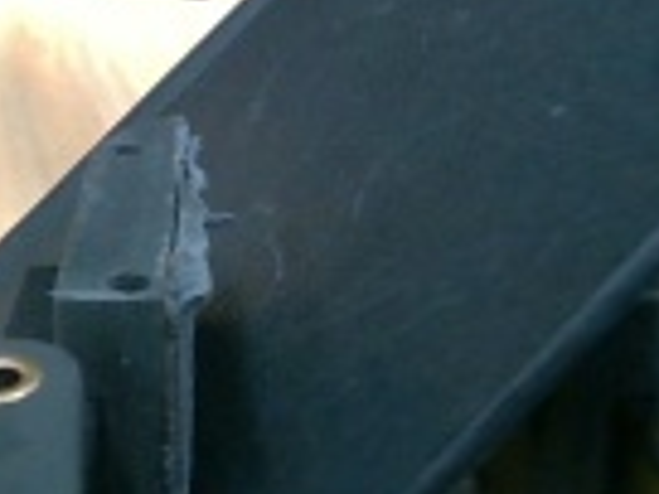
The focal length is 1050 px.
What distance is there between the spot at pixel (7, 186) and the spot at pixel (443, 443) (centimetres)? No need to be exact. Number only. 29
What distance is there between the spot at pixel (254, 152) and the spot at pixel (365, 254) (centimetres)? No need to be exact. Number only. 3
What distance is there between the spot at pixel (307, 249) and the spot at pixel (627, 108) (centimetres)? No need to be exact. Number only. 3
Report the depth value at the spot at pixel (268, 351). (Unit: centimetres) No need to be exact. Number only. 9
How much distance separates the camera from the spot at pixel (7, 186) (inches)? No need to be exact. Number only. 14
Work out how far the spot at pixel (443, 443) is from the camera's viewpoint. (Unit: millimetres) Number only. 78
